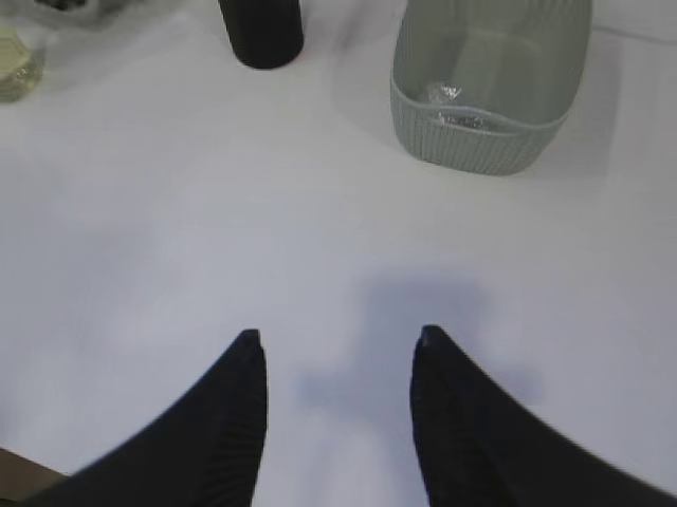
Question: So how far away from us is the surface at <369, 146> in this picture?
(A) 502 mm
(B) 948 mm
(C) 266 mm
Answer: (A) 502 mm

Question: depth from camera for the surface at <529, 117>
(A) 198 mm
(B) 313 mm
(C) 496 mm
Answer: (C) 496 mm

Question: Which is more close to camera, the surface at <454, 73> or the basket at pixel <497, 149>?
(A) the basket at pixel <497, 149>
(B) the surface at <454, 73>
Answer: (A) the basket at pixel <497, 149>

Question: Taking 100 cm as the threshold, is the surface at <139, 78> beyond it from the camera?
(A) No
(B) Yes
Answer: (A) No

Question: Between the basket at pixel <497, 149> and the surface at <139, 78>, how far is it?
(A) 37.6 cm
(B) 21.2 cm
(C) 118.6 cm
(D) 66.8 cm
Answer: (A) 37.6 cm

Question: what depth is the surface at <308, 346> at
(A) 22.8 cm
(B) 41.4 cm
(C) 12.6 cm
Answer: (B) 41.4 cm

